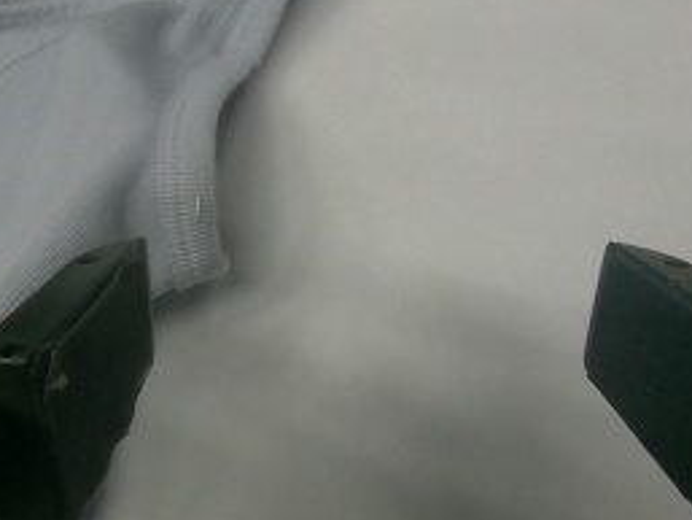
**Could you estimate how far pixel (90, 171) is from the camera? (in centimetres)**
Around 16.3 centimetres.

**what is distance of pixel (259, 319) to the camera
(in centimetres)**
Around 16.7 centimetres.

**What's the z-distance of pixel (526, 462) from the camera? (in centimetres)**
Around 14.4 centimetres.

